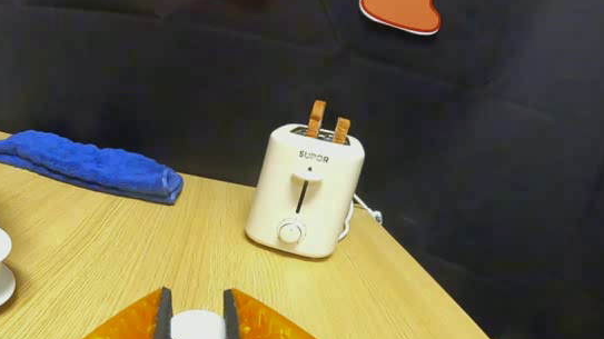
The range offset of the point at (x=45, y=118) beyond the point at (x=100, y=185) is 8.1 cm.
The photo places the point at (x=289, y=276) at a depth of 40.9 cm.
The point at (x=38, y=282) appears at a camera distance of 25.0 cm.
The distance from the camera to the point at (x=334, y=151) is 42.0 cm.
The distance between the lens and the point at (x=0, y=259) is 18.6 cm.
In this image, the depth of the point at (x=407, y=72) is roughly 59.9 cm.
Measured in 3D, the distance from the point at (x=0, y=259) to the point at (x=45, y=118) is 53.1 cm.
